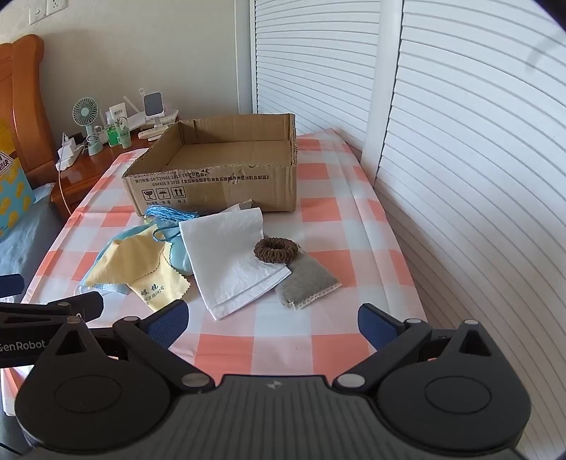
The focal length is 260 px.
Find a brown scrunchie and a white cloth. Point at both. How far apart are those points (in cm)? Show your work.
Brown scrunchie: at (270, 249), depth ≈ 28.4 cm
White cloth: at (230, 277), depth ≈ 28.1 cm
Offset across the image ≈ 5.2 cm
Depth offset = 28.4 - 28.1 = 0.3 cm
Straight-line distance = √(offset across the image² + depth offset²) = √(5.2² + 0.3²) = 5.2 cm
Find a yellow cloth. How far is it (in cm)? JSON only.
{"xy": [136, 261], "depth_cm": 28.4}
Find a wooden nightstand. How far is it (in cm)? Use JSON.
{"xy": [79, 178], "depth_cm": 61.5}
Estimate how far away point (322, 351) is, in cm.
23.0
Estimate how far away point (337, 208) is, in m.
0.379
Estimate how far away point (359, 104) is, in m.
0.491
